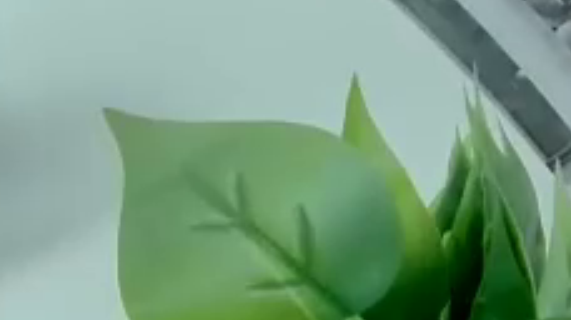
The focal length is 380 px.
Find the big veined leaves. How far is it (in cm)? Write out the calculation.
Position in the image: (261, 238)
Opposite edges: (118, 237), (400, 256)
Apparent size = sqrt((400 - 118)^2 + (256 - 237)^2) = 283 px
Physical size: about 7.7 cm
Distance = focal length * physical size / apparent size = 380 * 7.7 / 283 = 10.3 cm
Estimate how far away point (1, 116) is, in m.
0.228
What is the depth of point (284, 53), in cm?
37.8
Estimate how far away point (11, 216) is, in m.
0.202
